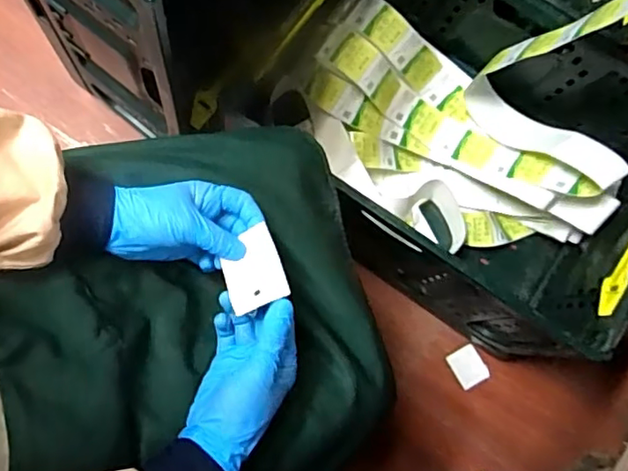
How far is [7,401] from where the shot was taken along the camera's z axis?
364 millimetres

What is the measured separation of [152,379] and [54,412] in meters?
0.112

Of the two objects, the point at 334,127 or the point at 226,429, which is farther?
the point at 334,127

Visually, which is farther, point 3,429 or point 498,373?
point 498,373

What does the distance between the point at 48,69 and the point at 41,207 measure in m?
0.755

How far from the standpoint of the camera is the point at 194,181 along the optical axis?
50.4 centimetres

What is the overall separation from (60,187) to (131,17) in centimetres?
26.0

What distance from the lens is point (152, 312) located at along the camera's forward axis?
0.515 meters

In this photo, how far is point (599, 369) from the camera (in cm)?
103.4

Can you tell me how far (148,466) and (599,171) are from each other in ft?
2.491

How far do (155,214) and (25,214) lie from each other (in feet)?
0.329

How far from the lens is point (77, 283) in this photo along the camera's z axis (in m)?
0.456

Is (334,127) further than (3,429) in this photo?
Yes

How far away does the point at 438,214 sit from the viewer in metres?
1.068

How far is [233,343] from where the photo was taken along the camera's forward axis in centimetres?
51.8

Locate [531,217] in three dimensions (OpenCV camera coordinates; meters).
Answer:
(0.363, -0.033, 1.062)

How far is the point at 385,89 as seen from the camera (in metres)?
0.995

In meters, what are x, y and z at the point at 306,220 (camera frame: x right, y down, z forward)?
(-0.009, -0.015, 0.580)

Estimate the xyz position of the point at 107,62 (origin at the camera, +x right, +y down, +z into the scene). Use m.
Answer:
(-0.294, -0.248, 0.785)

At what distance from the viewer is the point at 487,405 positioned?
3.425ft

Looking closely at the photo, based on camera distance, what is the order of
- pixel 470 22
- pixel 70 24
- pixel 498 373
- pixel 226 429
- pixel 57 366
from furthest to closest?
pixel 498 373
pixel 470 22
pixel 70 24
pixel 226 429
pixel 57 366

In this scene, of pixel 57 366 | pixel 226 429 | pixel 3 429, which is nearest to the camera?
pixel 3 429

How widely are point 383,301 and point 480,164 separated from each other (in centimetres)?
28.7
